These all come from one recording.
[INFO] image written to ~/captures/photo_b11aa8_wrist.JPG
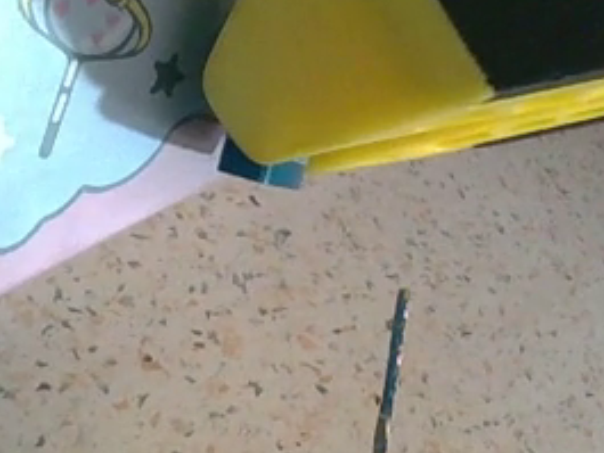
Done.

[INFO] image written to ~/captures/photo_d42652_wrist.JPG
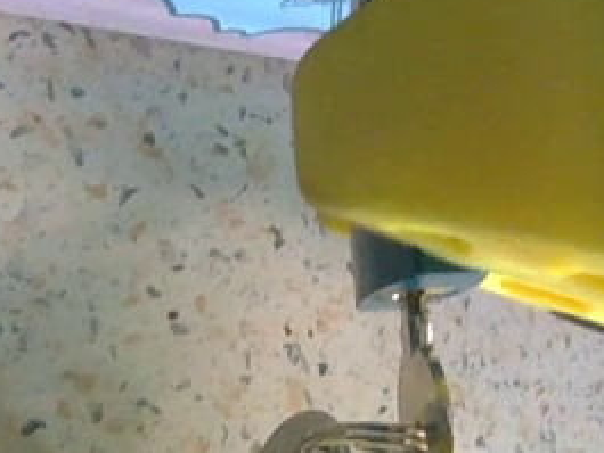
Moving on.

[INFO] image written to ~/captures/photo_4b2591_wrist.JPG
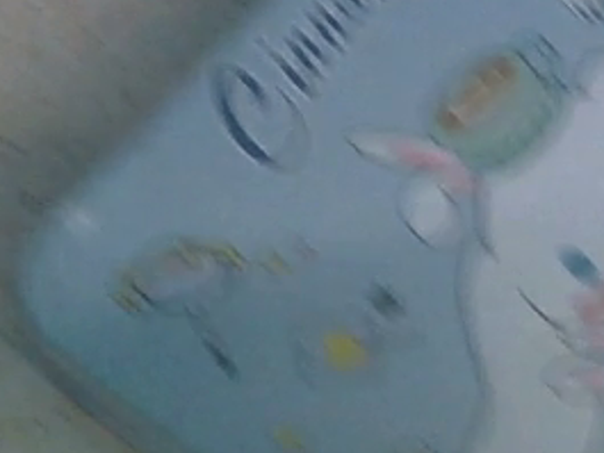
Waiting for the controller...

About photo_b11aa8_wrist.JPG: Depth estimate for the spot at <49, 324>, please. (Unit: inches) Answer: about 7.5 inches
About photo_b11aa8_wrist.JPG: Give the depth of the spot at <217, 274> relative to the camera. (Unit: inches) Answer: about 8.6 inches
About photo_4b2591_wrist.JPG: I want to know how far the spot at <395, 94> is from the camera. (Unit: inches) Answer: about 7.1 inches
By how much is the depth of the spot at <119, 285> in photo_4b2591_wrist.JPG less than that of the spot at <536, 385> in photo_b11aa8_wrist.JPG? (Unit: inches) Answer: 3.7 inches
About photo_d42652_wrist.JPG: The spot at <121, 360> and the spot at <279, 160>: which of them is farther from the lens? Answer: the spot at <279, 160>
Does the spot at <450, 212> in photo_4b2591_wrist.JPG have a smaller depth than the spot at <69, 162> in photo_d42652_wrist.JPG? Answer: no
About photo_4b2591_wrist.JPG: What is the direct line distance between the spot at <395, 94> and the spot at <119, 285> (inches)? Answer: about 2.6 inches
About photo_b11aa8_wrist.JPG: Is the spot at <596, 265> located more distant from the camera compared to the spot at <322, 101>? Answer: yes
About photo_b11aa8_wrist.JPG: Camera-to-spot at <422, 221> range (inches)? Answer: about 10.4 inches
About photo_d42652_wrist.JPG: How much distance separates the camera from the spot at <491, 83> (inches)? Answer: about 2.7 inches
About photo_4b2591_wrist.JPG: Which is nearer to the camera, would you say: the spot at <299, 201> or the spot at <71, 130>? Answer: the spot at <299, 201>
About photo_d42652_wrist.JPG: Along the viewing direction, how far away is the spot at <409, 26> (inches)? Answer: about 2.9 inches
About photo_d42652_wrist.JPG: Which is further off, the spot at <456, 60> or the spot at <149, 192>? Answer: the spot at <149, 192>
